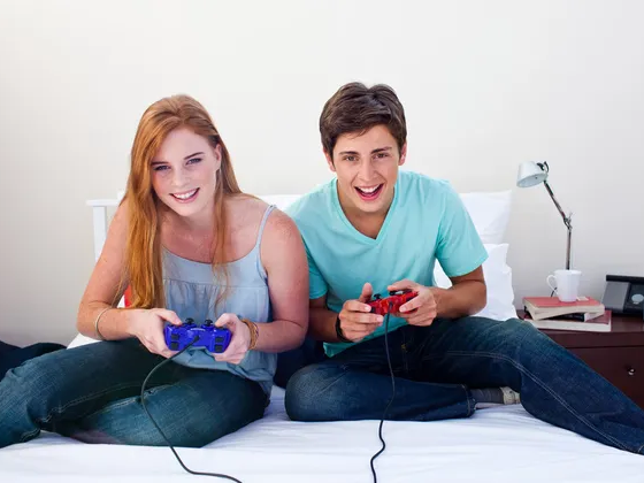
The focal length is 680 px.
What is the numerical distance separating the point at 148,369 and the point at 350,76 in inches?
48.5

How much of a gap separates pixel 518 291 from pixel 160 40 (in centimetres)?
143

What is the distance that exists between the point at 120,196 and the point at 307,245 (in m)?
0.85

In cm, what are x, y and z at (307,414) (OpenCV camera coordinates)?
(-3, 33, 129)

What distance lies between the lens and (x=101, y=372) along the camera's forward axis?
1270mm

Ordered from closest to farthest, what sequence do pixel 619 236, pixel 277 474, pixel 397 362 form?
1. pixel 277 474
2. pixel 397 362
3. pixel 619 236

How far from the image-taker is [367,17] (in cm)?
217

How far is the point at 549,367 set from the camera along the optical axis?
1.22 meters

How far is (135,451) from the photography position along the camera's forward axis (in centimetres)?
106

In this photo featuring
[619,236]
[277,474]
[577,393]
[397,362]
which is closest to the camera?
[277,474]

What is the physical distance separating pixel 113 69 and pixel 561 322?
5.16ft

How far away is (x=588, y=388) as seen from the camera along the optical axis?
118 cm

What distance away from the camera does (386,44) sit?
218 centimetres

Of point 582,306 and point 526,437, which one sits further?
point 582,306

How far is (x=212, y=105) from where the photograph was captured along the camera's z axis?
219 cm

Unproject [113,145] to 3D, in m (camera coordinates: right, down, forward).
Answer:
(-0.68, -0.31, 2.20)

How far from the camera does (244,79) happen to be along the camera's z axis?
2184 mm

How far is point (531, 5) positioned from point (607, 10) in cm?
24

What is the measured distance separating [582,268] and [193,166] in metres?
1.49

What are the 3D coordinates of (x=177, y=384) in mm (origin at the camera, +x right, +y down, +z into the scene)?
(-265, 263, 1251)

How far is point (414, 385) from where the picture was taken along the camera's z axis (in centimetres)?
131

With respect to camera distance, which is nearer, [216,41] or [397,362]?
[397,362]

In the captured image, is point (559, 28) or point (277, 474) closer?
point (277, 474)
